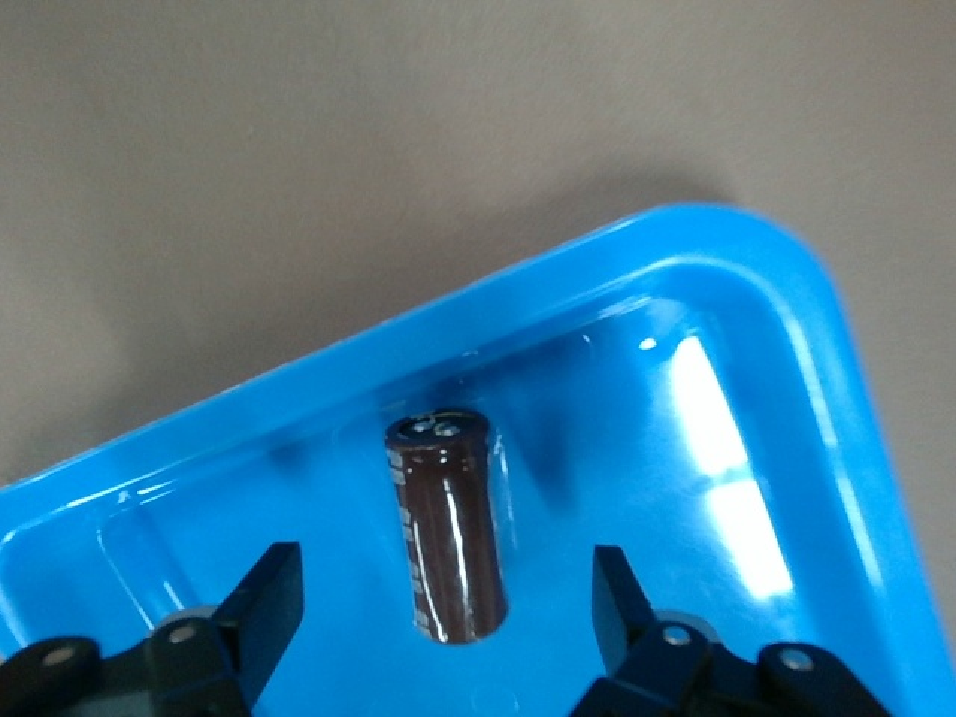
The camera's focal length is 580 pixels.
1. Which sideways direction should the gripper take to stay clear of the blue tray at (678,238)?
left
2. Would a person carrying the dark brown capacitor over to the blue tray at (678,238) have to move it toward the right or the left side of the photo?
right
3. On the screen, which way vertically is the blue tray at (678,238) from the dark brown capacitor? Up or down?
up
